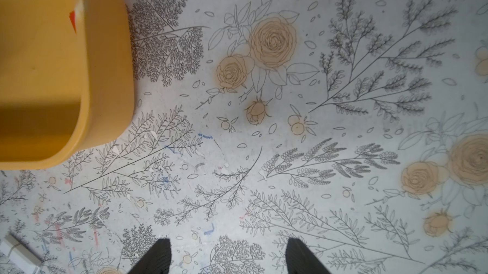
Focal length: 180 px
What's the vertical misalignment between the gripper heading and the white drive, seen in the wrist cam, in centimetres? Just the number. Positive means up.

-11.6

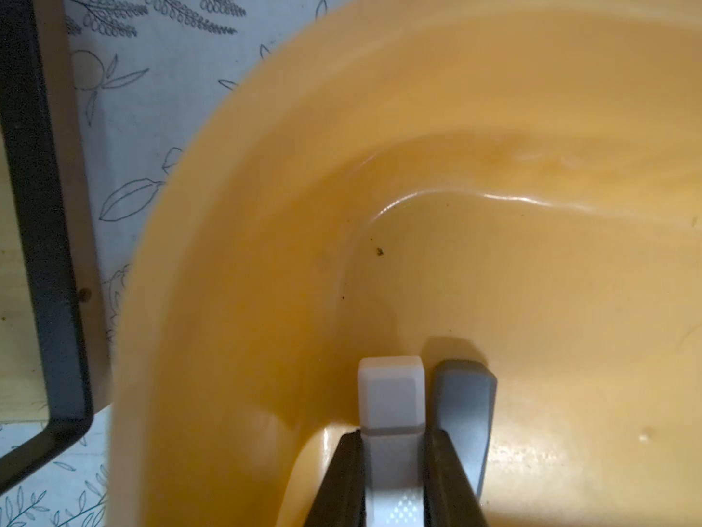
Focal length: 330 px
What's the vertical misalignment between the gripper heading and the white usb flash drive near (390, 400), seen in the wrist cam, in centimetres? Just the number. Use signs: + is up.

2.3

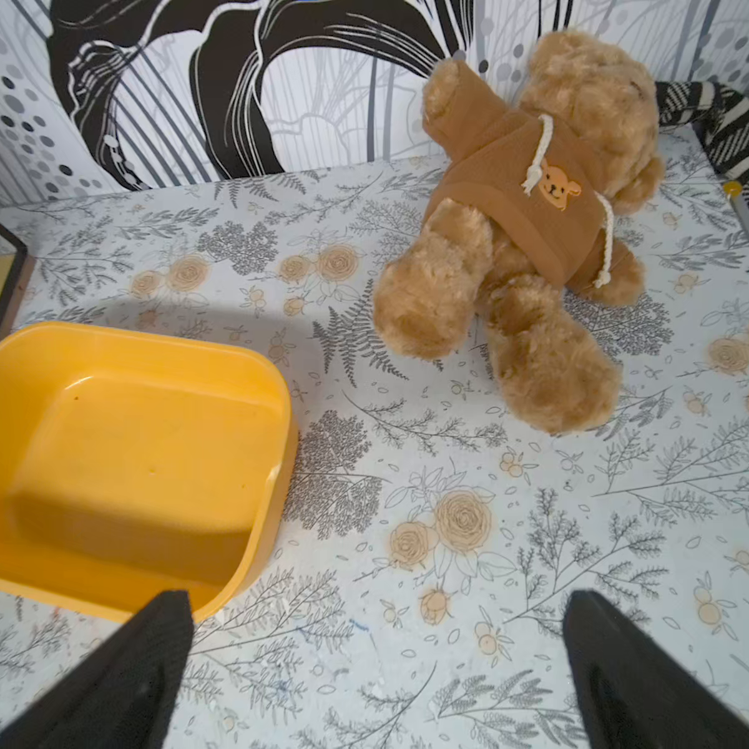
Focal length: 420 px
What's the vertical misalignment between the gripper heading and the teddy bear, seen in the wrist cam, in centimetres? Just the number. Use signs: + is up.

3.2

